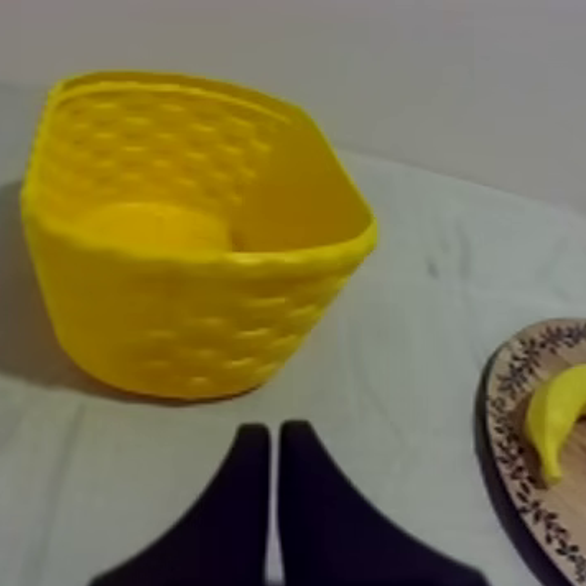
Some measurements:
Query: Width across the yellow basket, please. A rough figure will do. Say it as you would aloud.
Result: Seventeen centimetres
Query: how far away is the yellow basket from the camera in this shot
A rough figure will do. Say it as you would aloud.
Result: Thirty-one centimetres
